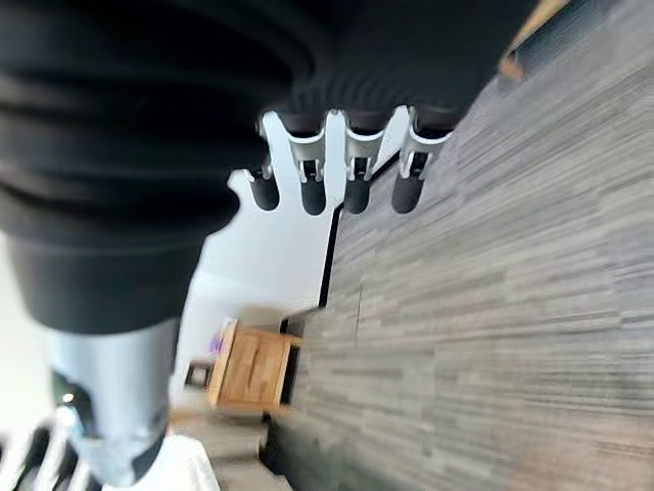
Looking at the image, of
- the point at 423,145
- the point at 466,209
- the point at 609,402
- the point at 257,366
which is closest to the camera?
the point at 423,145

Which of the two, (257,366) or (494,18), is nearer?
(494,18)

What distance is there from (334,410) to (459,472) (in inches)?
23.88

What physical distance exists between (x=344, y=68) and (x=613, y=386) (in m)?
0.734

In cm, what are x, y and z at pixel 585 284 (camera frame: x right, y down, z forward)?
(53.4, 4.5, 63.3)

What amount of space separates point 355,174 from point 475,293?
0.809 metres

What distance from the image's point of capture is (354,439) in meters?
1.130

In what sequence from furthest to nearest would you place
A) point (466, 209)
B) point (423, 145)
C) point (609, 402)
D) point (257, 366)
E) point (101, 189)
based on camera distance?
point (257, 366)
point (466, 209)
point (609, 402)
point (423, 145)
point (101, 189)

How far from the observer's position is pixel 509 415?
0.687 metres

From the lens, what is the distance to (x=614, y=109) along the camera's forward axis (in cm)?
68.1

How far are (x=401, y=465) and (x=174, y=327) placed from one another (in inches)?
40.31

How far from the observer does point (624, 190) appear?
61.8 cm

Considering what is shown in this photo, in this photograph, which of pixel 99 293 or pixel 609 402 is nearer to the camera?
pixel 99 293

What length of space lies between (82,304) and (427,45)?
0.315 ft

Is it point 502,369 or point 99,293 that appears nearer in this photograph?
point 99,293

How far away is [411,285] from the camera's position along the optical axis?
1096mm

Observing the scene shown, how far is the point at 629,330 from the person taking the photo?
1.794 feet

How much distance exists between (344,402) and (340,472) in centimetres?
22.4

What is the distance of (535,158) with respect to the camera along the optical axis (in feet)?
2.688

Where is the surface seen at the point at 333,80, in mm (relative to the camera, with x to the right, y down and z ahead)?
(5, -43, 77)

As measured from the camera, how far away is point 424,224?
3.714 ft

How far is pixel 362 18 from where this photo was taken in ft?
0.211

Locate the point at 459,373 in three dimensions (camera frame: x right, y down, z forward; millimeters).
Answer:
(375, 285, 826)
